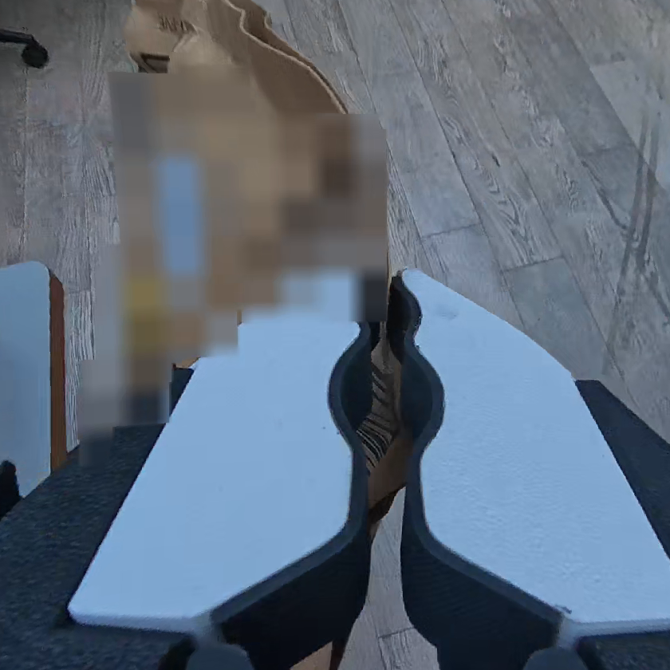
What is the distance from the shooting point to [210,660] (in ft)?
0.199

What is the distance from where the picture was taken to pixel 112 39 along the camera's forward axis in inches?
83.10

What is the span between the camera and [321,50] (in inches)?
78.60

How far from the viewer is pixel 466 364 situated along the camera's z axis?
0.096 metres

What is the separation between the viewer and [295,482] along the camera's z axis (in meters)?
0.078

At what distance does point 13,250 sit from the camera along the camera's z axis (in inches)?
68.78

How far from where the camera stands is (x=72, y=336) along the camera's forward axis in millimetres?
1602

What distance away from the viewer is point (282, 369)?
3.79 inches
